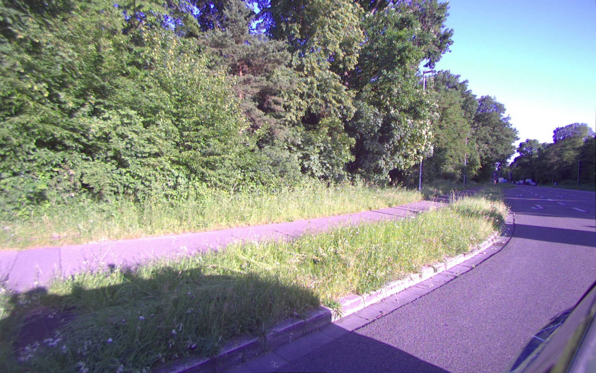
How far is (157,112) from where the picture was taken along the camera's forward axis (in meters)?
8.36

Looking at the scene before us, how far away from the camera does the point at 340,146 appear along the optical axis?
15.1 metres

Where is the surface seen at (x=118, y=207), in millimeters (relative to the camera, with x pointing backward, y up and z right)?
(-7579, -580, -4330)

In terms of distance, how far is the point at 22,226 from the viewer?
6297 mm

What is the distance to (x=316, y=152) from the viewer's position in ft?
47.4

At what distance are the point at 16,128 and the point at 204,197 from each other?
432 centimetres

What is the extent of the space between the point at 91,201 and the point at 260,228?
405cm

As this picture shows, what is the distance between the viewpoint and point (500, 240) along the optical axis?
824 cm

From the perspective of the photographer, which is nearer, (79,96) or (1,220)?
(1,220)

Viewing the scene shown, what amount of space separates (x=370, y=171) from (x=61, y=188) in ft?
46.2

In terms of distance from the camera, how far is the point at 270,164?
10.9 meters

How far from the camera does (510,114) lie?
64169mm

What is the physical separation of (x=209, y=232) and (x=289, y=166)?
22.7 feet

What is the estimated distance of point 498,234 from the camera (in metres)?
8.36

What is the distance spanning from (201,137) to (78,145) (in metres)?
3.02

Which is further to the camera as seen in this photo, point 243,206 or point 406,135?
point 406,135

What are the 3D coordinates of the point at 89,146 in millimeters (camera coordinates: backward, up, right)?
(-7305, 827, -4858)

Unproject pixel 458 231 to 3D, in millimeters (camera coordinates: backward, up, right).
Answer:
(-7368, -1104, 3946)

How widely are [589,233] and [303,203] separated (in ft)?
28.7

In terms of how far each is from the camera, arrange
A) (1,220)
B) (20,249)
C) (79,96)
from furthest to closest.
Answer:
(79,96)
(1,220)
(20,249)

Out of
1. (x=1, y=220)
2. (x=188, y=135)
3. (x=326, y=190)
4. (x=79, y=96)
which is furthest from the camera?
(x=326, y=190)

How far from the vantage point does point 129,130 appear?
7647 millimetres
